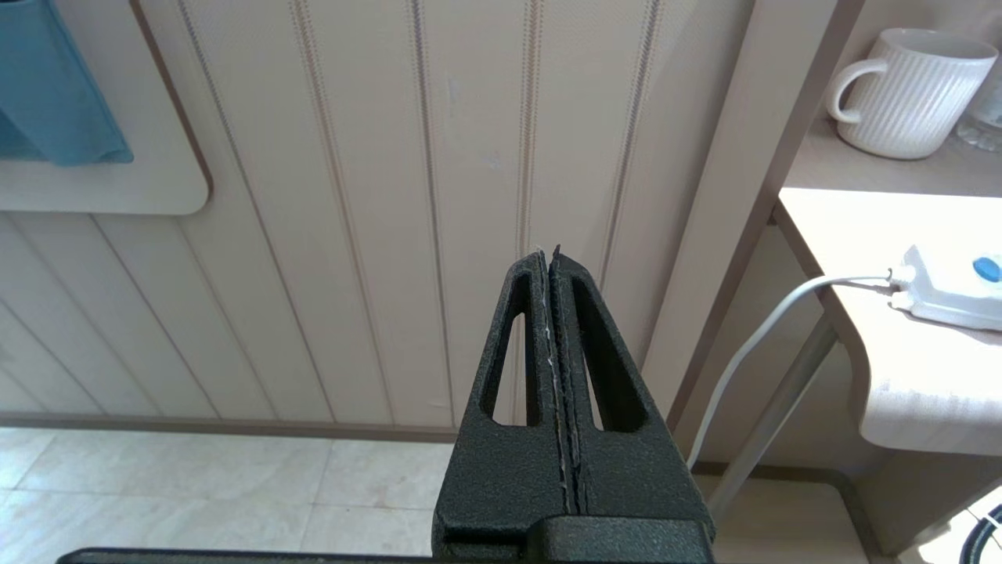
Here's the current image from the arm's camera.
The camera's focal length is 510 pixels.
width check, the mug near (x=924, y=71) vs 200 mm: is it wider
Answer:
No.
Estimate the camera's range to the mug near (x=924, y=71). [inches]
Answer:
15.9
